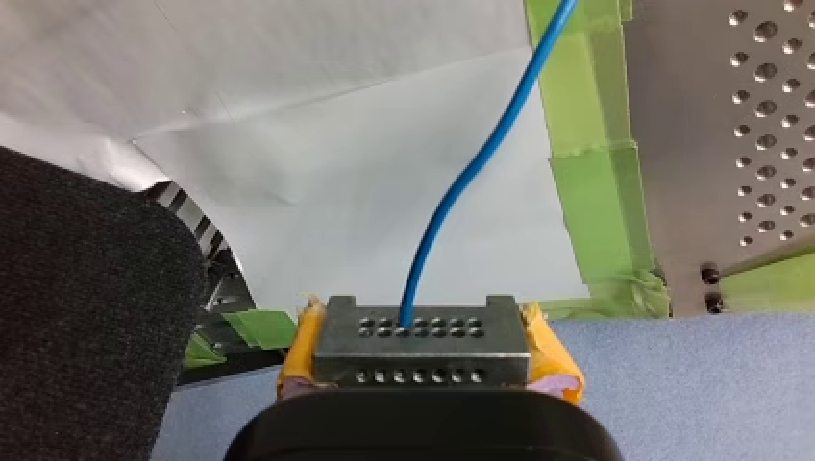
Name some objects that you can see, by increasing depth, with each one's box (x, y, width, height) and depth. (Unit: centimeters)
- perforated metal plate: [627, 0, 188, 315], 26.7 cm
- green tape: [527, 0, 142, 319], 27.6 cm
- green tape: [721, 254, 94, 57], 34.6 cm
- black fabric chair: [0, 148, 206, 313], 37.4 cm
- green tape: [223, 309, 73, 41], 50.4 cm
- green tape: [185, 332, 42, 37], 53.7 cm

